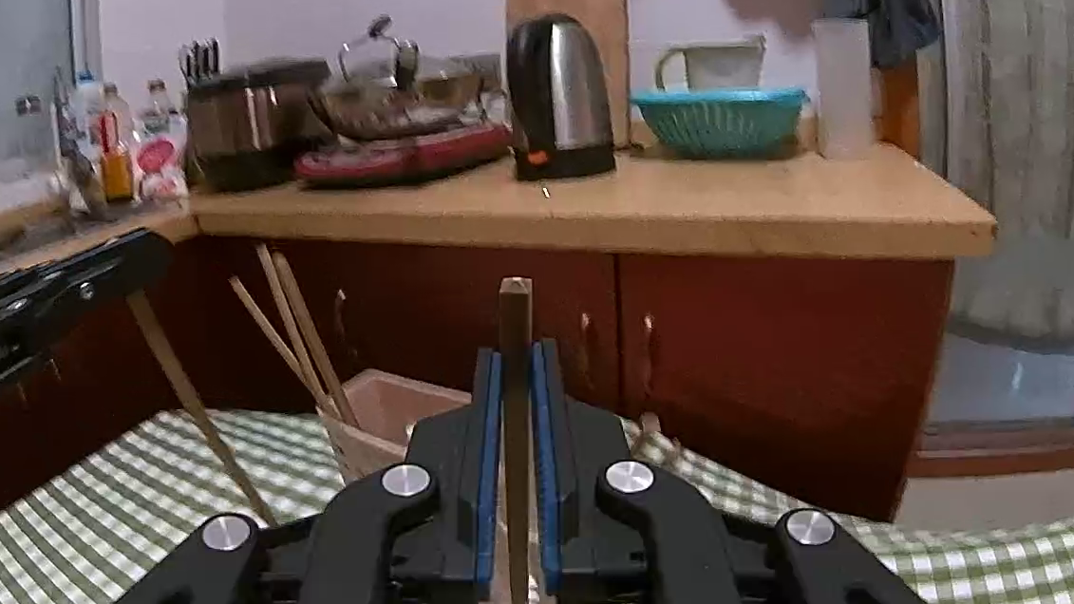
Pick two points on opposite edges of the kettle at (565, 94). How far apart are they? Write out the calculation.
Actual span ≈ 13.7 cm
Endpoints: (510, 100), (606, 91)
Apparent span = √((606 − 510)² + (100 − 91)²) = 96 px
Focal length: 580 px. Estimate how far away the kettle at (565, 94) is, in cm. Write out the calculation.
Depth = focal length × actual span ÷ apparent span = 580 × 13.7 ÷ 96 = 82.8 cm
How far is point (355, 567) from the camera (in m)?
0.06
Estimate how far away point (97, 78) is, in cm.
120.2
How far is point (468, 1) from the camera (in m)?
1.21
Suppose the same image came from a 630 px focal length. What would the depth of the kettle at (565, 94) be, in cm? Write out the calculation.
Depth = focal length × actual span ÷ apparent span = 630 × 13.7 ÷ 96 = 89.9 cm
